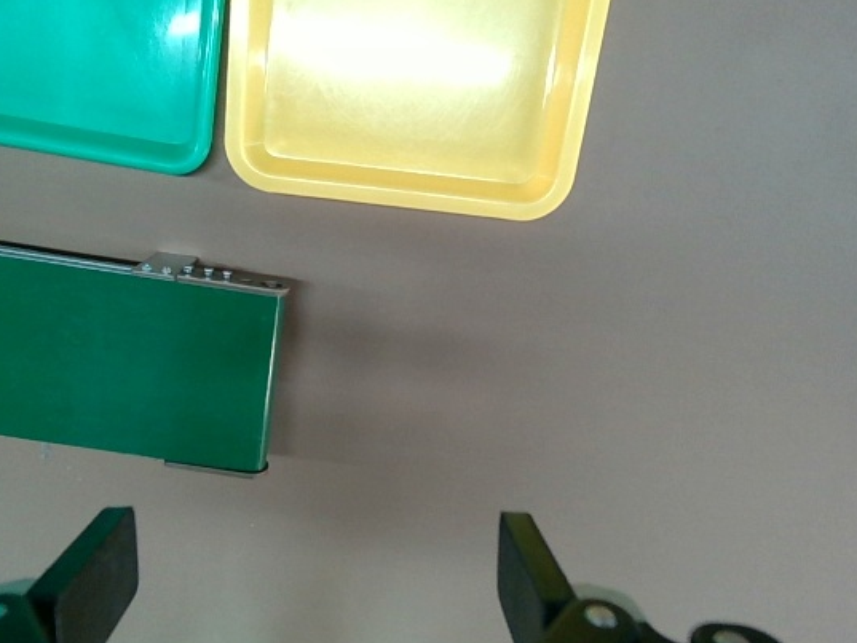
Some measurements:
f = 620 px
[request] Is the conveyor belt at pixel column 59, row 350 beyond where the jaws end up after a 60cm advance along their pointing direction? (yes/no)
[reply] no
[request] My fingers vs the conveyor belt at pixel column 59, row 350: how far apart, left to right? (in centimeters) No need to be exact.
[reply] left by 22cm
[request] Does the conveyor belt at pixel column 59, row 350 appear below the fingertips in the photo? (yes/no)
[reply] no
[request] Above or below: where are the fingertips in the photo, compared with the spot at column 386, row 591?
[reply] above
